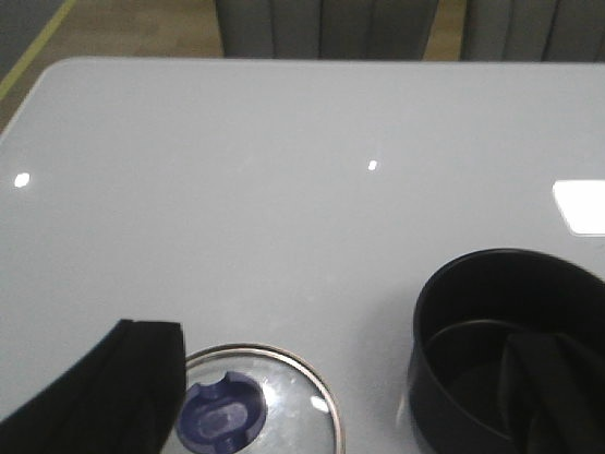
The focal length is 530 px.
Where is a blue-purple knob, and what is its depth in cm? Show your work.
Location: (224, 414)
Edge pixels: (209, 384), (234, 451)
Size in the image = √((234 − 209)² + (451 − 384)²) = 72 px
True size ≈ 5.0 cm
Depth = focal length × true size ÷ size in the image = 530 × 5.0 ÷ 72 = 36.8 cm
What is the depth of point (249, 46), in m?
1.179
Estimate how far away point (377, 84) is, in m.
0.784
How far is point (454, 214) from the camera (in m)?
0.593
